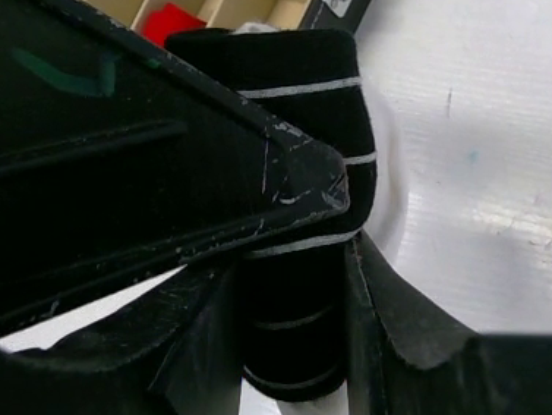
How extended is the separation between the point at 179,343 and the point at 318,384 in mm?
64

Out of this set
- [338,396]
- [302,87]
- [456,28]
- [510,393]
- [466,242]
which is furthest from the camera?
[456,28]

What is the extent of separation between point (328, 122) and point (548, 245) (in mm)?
191

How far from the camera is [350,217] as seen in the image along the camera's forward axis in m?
0.13

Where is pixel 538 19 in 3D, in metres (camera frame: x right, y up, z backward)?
(0.138, 0.099, -0.287)

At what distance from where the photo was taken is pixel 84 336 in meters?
0.08

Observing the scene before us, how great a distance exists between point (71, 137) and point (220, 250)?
0.03m

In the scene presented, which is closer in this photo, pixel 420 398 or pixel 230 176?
pixel 420 398

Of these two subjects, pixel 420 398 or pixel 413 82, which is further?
pixel 413 82

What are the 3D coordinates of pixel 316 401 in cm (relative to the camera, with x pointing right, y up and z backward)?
(1.0, -4.7, -14.3)

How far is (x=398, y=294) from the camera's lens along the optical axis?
96 mm

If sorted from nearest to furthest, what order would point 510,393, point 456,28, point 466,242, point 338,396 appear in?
1. point 510,393
2. point 338,396
3. point 466,242
4. point 456,28

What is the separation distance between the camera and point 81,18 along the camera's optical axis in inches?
3.69

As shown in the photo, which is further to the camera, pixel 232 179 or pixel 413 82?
pixel 413 82

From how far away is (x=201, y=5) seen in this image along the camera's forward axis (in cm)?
39.5

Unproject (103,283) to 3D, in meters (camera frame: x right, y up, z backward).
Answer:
(-0.029, -0.013, -0.100)

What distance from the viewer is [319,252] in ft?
0.41

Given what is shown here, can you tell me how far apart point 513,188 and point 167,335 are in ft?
0.79

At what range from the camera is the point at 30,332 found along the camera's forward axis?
0.41 meters

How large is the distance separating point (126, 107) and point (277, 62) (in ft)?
0.10

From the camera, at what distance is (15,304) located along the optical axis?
9.7cm

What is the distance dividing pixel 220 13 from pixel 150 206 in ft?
0.84

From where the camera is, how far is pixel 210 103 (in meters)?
0.10
